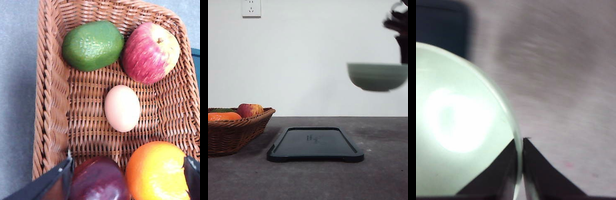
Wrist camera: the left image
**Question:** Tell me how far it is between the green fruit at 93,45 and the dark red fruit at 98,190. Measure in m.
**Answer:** ~0.16 m.

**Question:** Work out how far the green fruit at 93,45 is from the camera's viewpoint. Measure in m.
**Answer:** ~0.24 m.

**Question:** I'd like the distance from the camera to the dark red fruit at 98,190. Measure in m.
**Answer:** ~0.19 m.

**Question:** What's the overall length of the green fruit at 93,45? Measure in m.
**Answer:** ~0.08 m.

